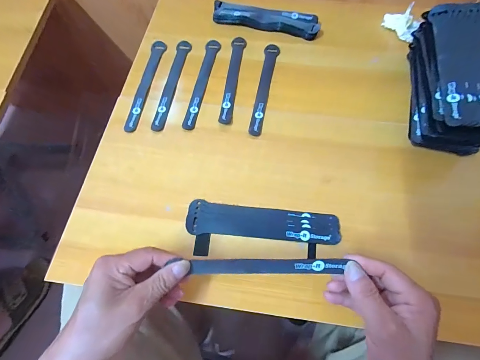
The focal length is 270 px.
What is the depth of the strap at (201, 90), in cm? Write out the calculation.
Opposite edges: (215, 40), (186, 129)
Real size ≈ 16.3 cm
Size in pixels = sqrt((215 - 186)^2 + (129 - 40)^2) = 94 px
Distance = focal length * real size / size in pixels = 270 * 16.3 / 94 = 46.8 cm
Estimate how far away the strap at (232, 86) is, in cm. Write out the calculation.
Opposite edges: (240, 37), (223, 124)
Real size ≈ 15.4 cm
Size in pixels = sqrt((240 - 223)^2 + (124 - 37)^2) = 89 px
Distance = focal length * real size / size in pixels = 270 * 15.4 / 89 = 46.7 cm
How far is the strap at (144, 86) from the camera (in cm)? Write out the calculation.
Opposite edges: (161, 41), (129, 132)
Real size ≈ 16.8 cm
Size in pixels = sqrt((161 - 129)^2 + (132 - 41)^2) = 96 px
Distance = focal length * real size / size in pixels = 270 * 16.8 / 96 = 47.2 cm
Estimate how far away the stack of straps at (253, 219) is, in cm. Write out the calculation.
Opposite edges: (186, 216), (339, 227)
Real size ≈ 20.7 cm
Size in pixels = sqrt((339 - 186)^2 + (227 - 216)^2) = 153 px
Distance = focal length * real size / size in pixels = 270 * 20.7 / 153 = 36.5 cm
